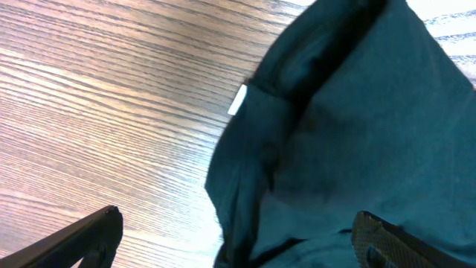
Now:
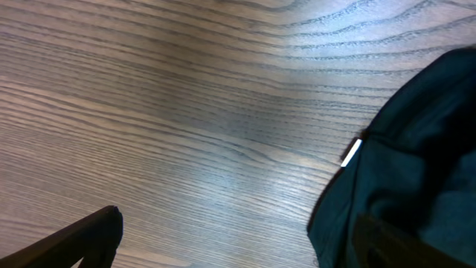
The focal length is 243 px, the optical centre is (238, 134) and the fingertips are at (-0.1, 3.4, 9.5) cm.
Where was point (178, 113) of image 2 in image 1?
[193, 96]
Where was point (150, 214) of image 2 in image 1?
[160, 197]
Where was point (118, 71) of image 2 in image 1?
[134, 51]
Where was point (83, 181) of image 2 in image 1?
[96, 162]
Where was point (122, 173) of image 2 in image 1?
[134, 155]
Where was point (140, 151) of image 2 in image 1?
[152, 134]
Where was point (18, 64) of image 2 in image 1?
[34, 41]
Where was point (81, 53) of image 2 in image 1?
[97, 31]
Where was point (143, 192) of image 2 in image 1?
[154, 176]
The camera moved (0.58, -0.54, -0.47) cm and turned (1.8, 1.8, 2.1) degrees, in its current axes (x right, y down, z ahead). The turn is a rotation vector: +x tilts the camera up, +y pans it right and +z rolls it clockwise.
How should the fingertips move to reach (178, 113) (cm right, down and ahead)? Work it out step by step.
In image 1: (193, 96)
Lens distortion: small
With the camera's turn undone = (193, 96) rotated by (-1.8, -1.8, -2.1) degrees = (184, 105)
Parallax in y = 105 - 113 = -8 px, too small to triangulate
Depth by eye ~ 19.7 cm
Right of the camera = (x - centre x) * depth / focal length = (178 - 238) * 19.7 / 243 = -4.9 cm
Down from the camera = (y - centre y) * depth / focal length = (113 - 134) * 19.7 / 243 = -1.7 cm
From the fingertips = (right, down, depth) - fingertips = (-4.9, -1.7, 19.7) - (-0.1, 3.4, 9.5) = (-4.8, -5.1, 10.2) cm
Between the fingers? no
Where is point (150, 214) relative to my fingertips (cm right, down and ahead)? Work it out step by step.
In image 1: (160, 197)
Lens distortion: small
With the camera's turn undone = (160, 197) rotated by (-1.8, -1.8, -2.1) degrees = (153, 209)
Parallax in y = 209 - 214 = -5 px, too small to triangulate
Depth by eye ~ 24.4 cm
Right of the camera = (x - centre x) * depth / focal length = (150 - 238) * 24.4 / 243 = -8.8 cm
Down from the camera = (y - centre y) * depth / focal length = (214 - 134) * 24.4 / 243 = 8.0 cm
From the fingertips = (right, down, depth) - fingertips = (-8.8, 8.0, 24.4) - (-0.1, 3.4, 9.5) = (-8.7, 4.6, 14.9) cm
Between the fingers? no
